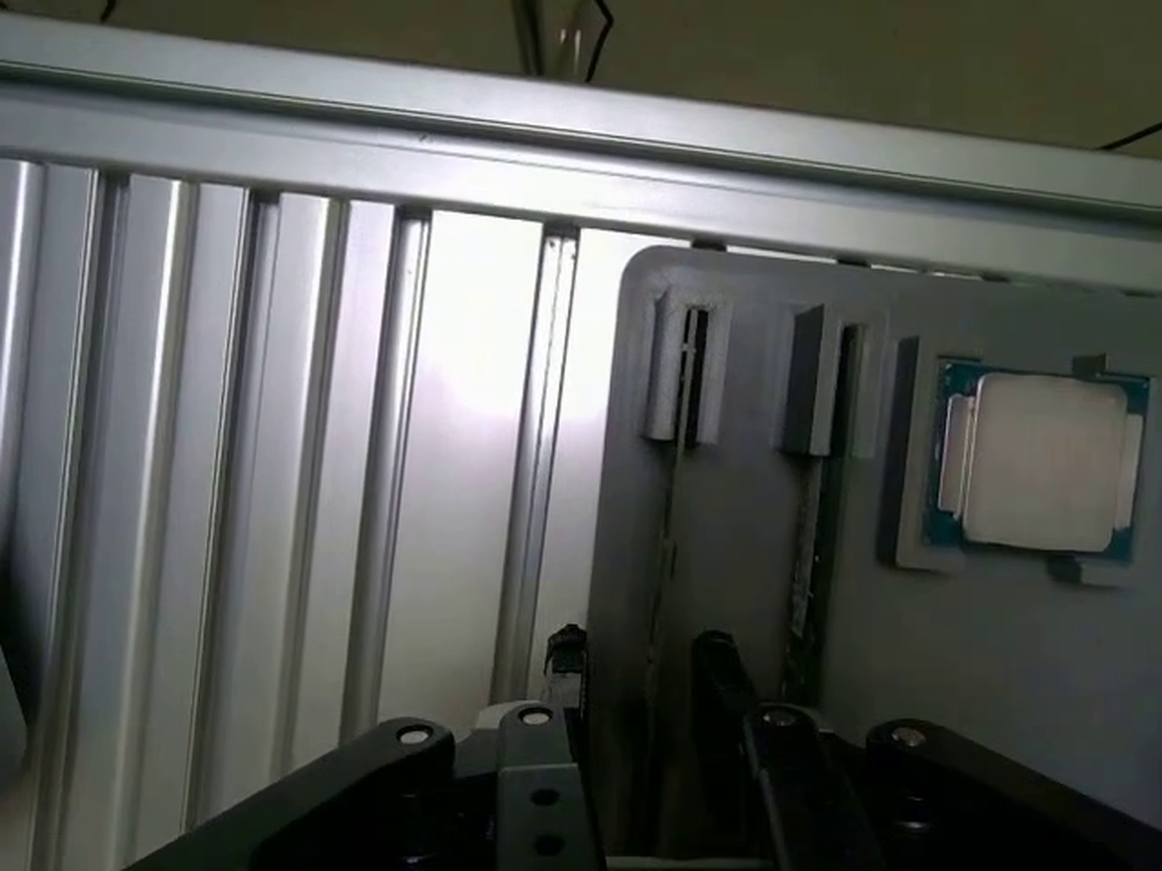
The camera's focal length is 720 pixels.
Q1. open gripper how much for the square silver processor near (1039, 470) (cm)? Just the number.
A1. 4.8

